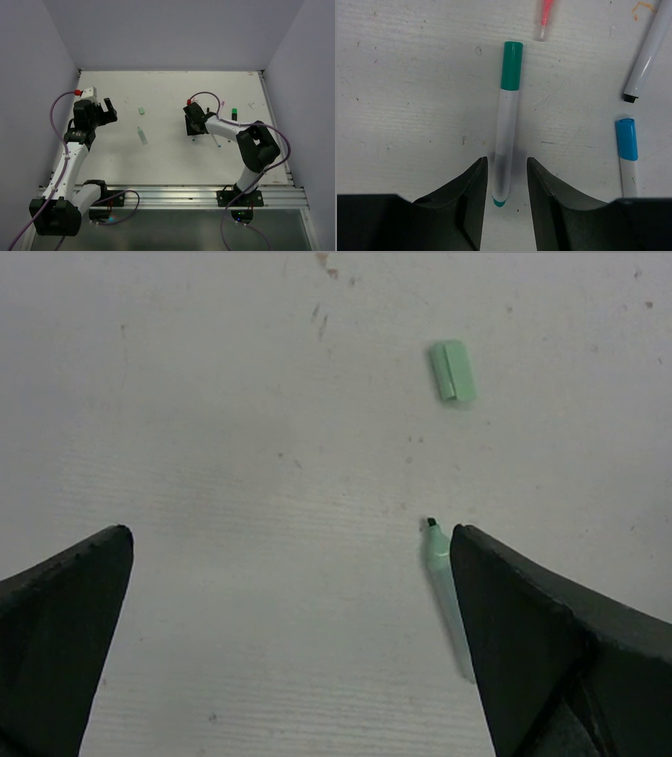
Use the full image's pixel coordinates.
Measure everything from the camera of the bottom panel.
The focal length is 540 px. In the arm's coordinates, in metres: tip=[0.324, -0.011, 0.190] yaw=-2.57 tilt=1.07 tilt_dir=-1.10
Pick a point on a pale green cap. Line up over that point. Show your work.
Pale green cap: at (452, 372)
Where the gripper would land: (249, 549)
Offset right in the picture ≈ 0.129 m
Offset up in the picture ≈ 0.118 m
Picture right, in the arm's axes = (cos(yaw), sin(yaw)) = (cos(-2.57), sin(-2.57)) = (-0.841, -0.541)
Picture up, in the arm's axes = (-sin(yaw), cos(yaw)) = (0.541, -0.841)
Move = offset right × picture right + offset up × picture up = 0.129 × (-0.841, -0.541) + 0.118 × (0.541, -0.841) = (-0.045, -0.169) m
Goal = tip + move = (0.324, -0.011) + (-0.045, -0.169) = (0.279, -0.180) m
Length of the move = √((-0.045)² + (-0.169)²) = 0.175 m
Already lined up (within 0.02 m)? 0.175 ≥ 0.02, so no
